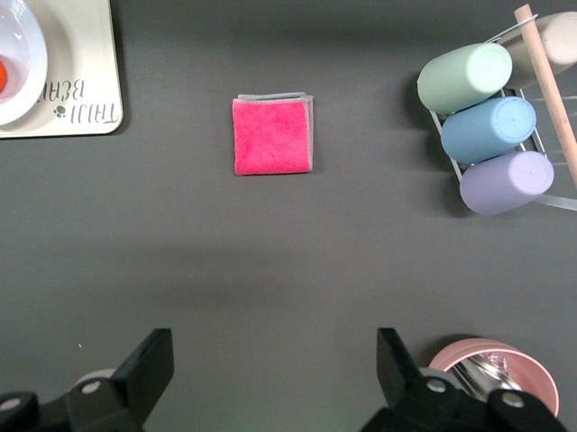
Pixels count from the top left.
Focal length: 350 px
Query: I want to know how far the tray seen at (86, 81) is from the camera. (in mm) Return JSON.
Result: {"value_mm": 548}
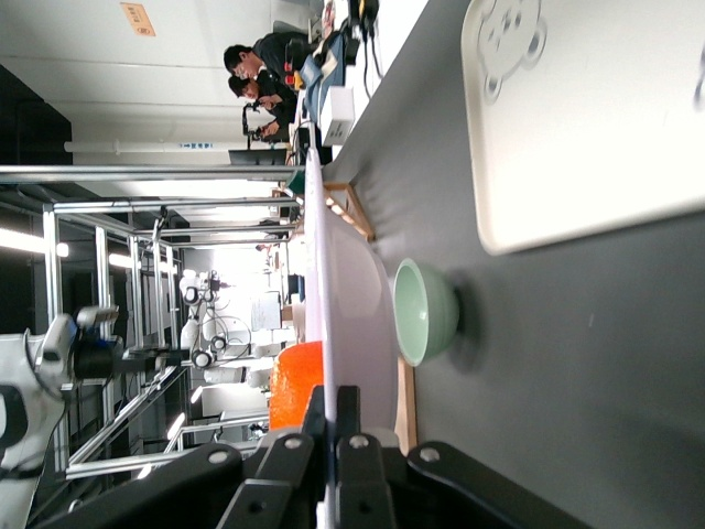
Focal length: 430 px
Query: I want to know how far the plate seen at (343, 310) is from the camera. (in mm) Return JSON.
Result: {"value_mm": 171}
